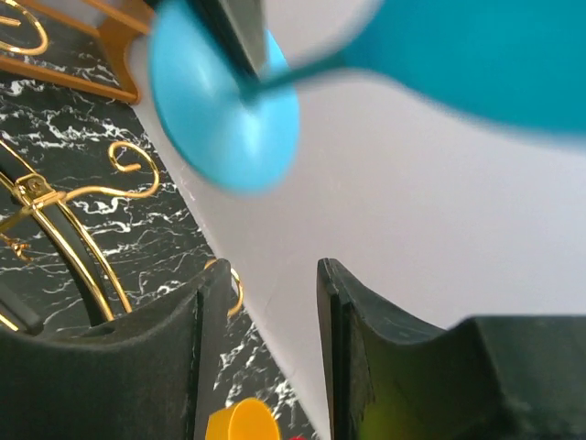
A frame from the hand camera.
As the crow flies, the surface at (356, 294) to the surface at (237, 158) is 0.066 metres.
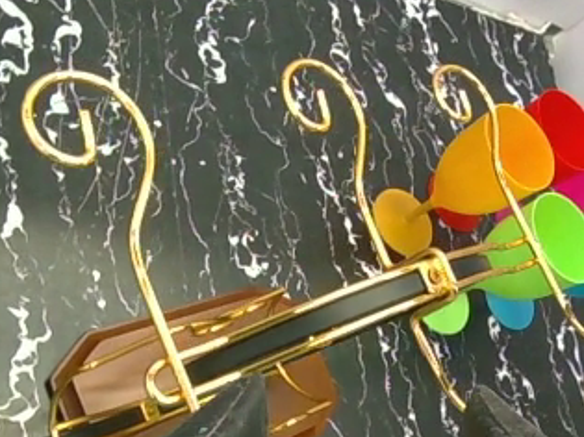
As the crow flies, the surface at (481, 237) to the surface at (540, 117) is 0.165 metres.
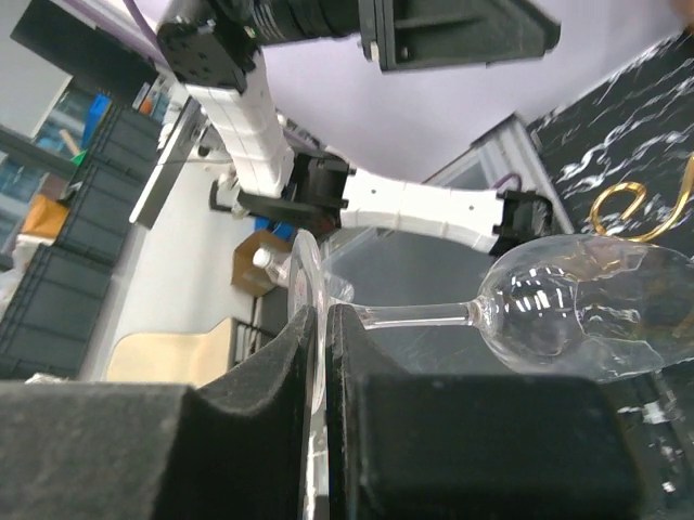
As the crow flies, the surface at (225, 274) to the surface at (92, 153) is 0.979 metres.
